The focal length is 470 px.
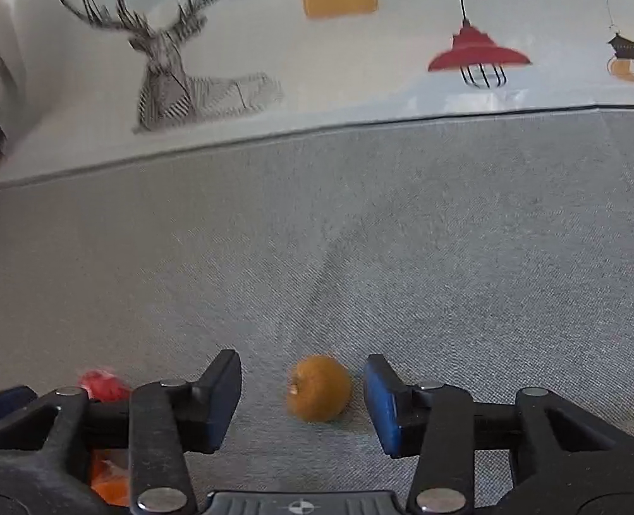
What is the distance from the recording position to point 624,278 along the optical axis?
0.652 feet

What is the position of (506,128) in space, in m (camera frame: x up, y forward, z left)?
(0.082, 0.277, -0.121)

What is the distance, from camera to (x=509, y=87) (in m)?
0.301

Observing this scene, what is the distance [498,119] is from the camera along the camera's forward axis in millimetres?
284

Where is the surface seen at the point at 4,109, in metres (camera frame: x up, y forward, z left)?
(0.151, 0.388, 0.317)

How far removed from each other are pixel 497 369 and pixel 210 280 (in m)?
0.152

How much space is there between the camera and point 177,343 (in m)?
0.229

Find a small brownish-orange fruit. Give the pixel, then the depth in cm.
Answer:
[318,388], 18.5 cm

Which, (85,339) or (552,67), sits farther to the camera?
(552,67)

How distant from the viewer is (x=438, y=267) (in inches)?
8.96

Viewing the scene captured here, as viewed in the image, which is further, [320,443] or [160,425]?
[320,443]

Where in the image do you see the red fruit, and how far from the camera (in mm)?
[103,385], 188 mm

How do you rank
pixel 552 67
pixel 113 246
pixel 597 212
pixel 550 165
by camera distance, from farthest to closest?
pixel 552 67 → pixel 113 246 → pixel 550 165 → pixel 597 212

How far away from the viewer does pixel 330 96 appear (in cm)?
32.9

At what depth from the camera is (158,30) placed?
0.369 meters

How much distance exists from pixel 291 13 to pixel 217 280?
0.239 meters

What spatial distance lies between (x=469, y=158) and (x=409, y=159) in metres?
0.036

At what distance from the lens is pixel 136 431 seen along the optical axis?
7.5 centimetres

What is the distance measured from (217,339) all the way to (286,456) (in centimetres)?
7.0
